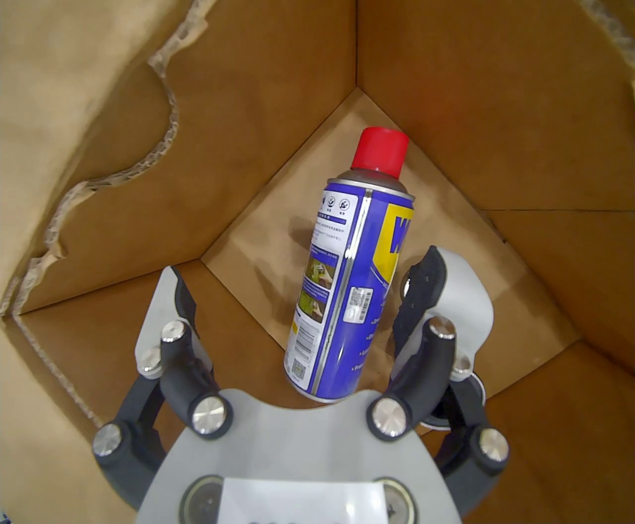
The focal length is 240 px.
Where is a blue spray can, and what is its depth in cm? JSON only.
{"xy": [347, 277], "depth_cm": 15.0}
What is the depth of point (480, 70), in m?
0.085
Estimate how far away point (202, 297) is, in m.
0.208
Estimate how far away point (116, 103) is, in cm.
7.4
